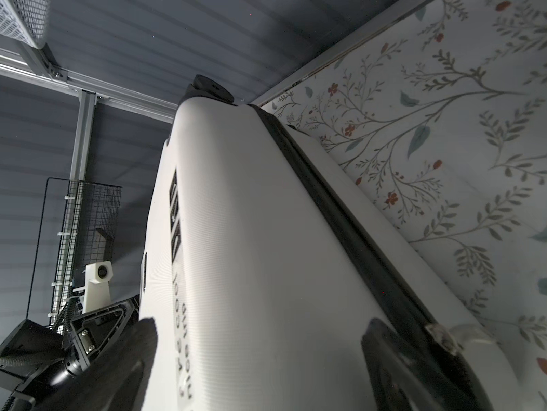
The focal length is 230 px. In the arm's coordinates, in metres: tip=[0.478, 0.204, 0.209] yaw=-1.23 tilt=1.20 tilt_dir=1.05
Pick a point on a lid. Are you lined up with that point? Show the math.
Lid: pixel (245, 249)
Going straight down, the gripper lands at: (325, 322)
Error right in the image ≈ -0.024 m
Error up in the image ≈ 0.035 m
Image right, in the arm's axes = (cos(yaw), sin(yaw)) = (cos(-1.23), sin(-1.23)) = (0.334, -0.942)
Image up, in the arm's axes = (-sin(yaw), cos(yaw)) = (0.942, 0.334)
Move = error right × image right + error up × image up = -0.024 × (0.334, -0.942) + 0.035 × (0.942, 0.334) = (0.025, 0.034) m
Goal = tip + move = (0.478, 0.204) + (0.025, 0.034) = (0.503, 0.238) m
Distance to move = √(0.025² + 0.034²) = 0.042 m
Lined up (within 0.02 m)? 0.042 ≥ 0.02, so no
